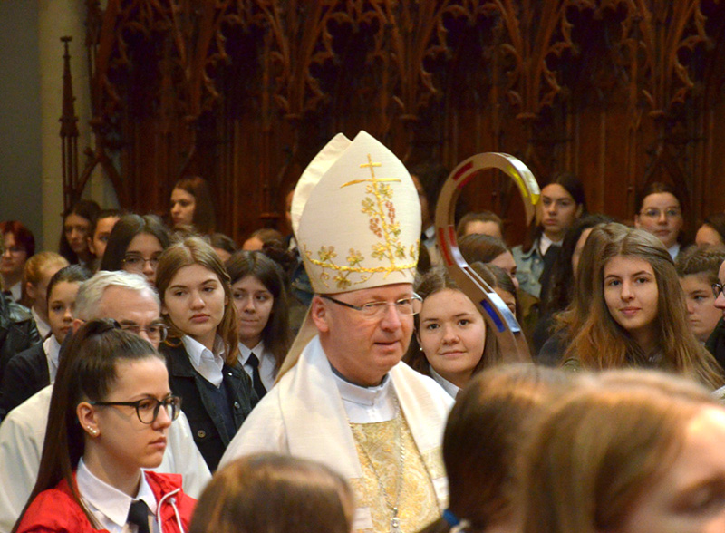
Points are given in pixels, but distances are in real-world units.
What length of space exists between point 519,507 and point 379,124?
1533cm

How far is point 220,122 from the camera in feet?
64.6

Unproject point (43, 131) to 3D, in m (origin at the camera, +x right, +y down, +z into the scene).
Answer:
(-2.91, -1.23, 20.30)

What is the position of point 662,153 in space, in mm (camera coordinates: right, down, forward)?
(2046, -771, 15172)

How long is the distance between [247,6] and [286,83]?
799 millimetres

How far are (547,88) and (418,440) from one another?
395 inches

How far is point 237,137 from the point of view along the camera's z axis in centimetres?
1962

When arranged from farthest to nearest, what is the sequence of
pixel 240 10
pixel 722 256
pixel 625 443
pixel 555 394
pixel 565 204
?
pixel 240 10
pixel 565 204
pixel 722 256
pixel 555 394
pixel 625 443

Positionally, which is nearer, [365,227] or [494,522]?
[494,522]

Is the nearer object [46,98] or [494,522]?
[494,522]

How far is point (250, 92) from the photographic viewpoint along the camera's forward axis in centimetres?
1947

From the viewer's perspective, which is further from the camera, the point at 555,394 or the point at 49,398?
the point at 49,398

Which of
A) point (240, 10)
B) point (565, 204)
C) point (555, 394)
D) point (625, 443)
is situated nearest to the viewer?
point (625, 443)

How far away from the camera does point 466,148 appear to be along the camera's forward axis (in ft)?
58.0

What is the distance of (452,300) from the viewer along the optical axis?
8.77m

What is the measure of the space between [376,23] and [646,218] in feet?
16.3

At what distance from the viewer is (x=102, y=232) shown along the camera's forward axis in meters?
14.7

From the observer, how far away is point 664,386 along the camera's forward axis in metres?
2.73

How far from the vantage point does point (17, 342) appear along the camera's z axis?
12.0 metres

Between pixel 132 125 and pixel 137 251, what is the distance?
874 centimetres

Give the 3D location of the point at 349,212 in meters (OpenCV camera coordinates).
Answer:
(-0.04, -0.16, 6.66)

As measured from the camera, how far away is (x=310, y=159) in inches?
740

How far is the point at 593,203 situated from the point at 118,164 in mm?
5418
